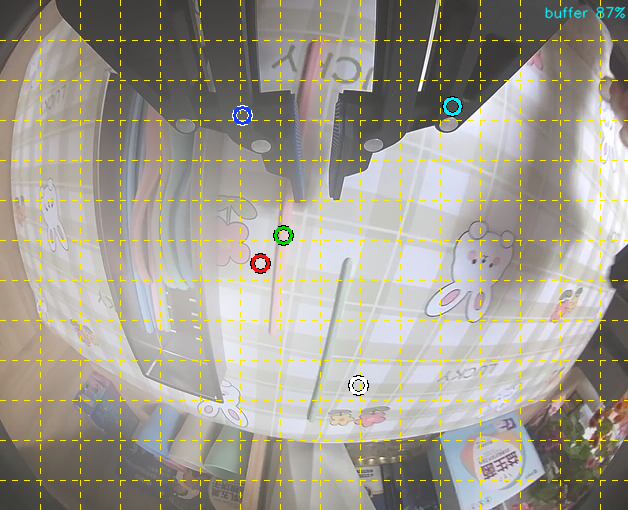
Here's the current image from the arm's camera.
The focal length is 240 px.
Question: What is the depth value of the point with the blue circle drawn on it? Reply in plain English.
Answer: Looks like 63 mm.

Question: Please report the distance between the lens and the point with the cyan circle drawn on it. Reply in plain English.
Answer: 54 mm from the camera.

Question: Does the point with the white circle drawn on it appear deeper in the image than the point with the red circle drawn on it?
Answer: yes

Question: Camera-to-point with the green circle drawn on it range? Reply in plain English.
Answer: It's roughly 163 mm from the lens.

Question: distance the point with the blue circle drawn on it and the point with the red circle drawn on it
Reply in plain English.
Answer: Best guess: 122 mm.

